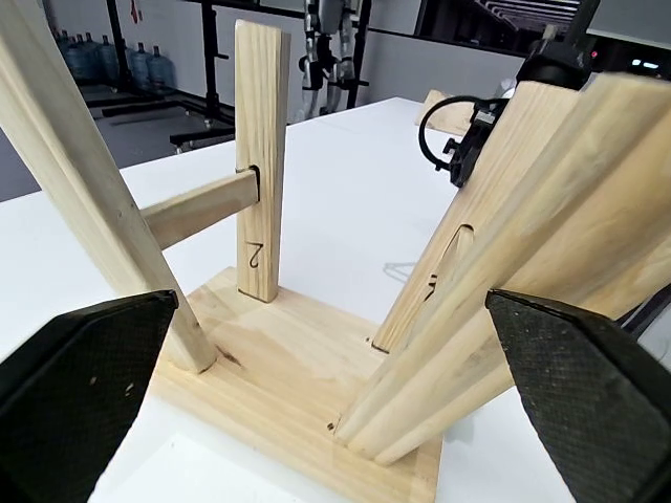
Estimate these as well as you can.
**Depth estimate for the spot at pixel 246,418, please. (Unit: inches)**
Depth: 8.4 inches.

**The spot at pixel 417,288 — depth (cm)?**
Close to 24.9 centimeters.

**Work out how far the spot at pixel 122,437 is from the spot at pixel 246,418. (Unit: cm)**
Around 15.1 centimeters.

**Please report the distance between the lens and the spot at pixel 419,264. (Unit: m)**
I'd say 0.245 meters.

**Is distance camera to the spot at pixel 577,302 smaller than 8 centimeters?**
No.

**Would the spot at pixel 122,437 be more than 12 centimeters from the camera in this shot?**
No.

